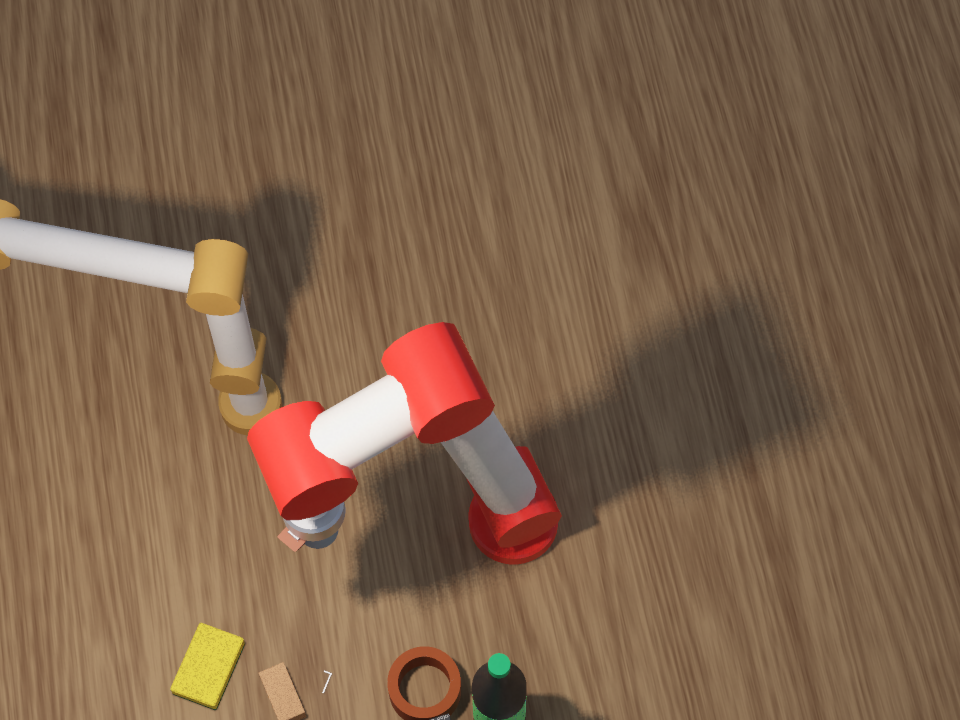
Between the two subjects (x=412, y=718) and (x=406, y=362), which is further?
(x=412, y=718)

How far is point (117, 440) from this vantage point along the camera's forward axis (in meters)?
3.242

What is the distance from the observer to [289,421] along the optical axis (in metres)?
2.574

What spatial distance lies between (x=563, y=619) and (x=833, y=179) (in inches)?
34.30

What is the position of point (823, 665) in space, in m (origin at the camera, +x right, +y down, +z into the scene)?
(0.508, 0.452, 3.087)

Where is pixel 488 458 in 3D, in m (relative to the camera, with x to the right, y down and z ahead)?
(0.011, 0.131, 2.769)

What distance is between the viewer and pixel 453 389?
251.6cm

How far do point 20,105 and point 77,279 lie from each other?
34.5 cm

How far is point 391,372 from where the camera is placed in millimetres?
2563

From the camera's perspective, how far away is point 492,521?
304.0cm

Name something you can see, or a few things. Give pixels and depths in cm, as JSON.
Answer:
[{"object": "bottle", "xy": [499, 690], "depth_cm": 283.9}, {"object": "box", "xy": [282, 693], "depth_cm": 304.7}]

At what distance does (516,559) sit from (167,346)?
2.166 feet

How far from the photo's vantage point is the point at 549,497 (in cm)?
304.6

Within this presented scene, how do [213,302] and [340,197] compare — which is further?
[340,197]

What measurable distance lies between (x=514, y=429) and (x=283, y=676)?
527 millimetres

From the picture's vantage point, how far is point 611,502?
10.476 ft

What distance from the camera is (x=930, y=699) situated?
3065mm

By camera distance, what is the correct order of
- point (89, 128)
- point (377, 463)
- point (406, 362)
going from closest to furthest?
point (406, 362)
point (377, 463)
point (89, 128)
